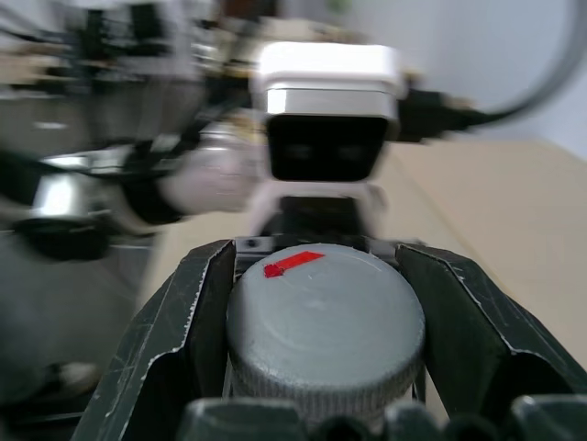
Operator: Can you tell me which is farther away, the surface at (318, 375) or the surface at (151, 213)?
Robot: the surface at (151, 213)
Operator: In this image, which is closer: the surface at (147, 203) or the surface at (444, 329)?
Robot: the surface at (444, 329)
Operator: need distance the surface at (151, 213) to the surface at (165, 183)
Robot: 3.2 centimeters
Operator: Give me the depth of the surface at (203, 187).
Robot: 24.1 centimeters
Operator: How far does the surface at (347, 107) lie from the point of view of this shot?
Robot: 11.0 centimeters
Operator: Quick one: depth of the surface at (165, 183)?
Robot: 24.7 centimeters
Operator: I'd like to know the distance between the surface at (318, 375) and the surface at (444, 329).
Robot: 2.8 centimeters
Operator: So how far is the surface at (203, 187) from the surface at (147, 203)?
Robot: 4.8 centimeters
